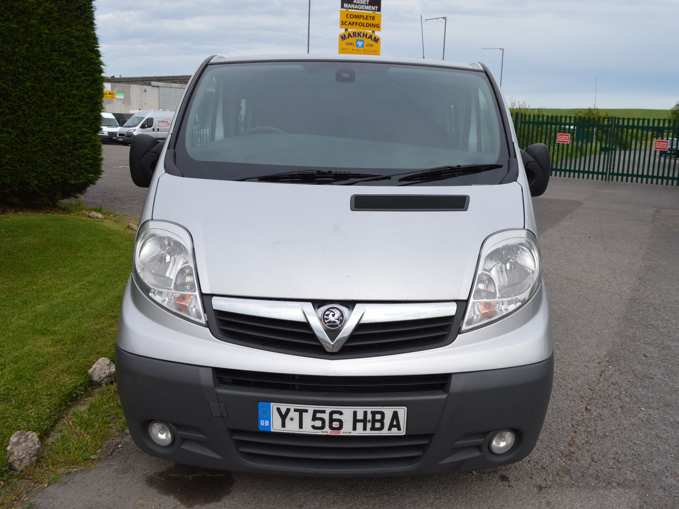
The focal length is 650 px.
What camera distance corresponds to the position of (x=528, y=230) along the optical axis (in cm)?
278

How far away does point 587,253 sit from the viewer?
8.37m

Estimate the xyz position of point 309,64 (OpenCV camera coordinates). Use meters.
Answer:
(-0.17, -1.10, 3.76)

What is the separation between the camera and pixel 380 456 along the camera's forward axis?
96.6 inches

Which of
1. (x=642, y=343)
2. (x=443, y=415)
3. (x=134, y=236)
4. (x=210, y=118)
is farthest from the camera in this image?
(x=134, y=236)

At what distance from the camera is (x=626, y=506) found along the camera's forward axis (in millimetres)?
2752

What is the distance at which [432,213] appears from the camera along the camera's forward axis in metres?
2.76

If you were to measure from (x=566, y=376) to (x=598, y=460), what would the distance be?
1123mm

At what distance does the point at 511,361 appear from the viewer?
245 cm

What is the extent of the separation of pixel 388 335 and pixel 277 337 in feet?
1.35

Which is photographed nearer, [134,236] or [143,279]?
[143,279]

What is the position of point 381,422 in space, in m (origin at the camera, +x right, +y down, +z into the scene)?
(0.15, 0.61, 2.37)

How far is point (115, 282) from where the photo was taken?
599 cm

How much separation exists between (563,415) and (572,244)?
5.78 m

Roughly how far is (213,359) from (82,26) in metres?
8.12

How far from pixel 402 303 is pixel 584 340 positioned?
3.01m

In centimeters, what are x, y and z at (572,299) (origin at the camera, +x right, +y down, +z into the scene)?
(220, 42, 614)

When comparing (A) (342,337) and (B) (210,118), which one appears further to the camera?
(B) (210,118)

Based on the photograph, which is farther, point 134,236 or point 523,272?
point 134,236

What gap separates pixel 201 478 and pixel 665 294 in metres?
5.15

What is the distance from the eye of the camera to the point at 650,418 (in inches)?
142

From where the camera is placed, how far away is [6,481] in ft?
9.47

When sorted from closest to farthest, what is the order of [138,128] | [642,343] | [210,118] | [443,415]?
[443,415] → [210,118] → [642,343] → [138,128]
